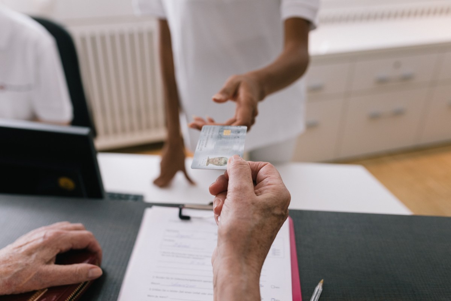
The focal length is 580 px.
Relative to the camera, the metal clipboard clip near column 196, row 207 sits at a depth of 45 inches.
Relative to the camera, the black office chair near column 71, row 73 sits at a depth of 73 inches.
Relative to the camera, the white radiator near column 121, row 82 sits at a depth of 98 inches.
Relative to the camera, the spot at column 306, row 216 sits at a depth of 46 inches.
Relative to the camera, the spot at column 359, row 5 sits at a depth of 104 inches.
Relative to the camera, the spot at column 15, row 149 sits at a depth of 47 inches.
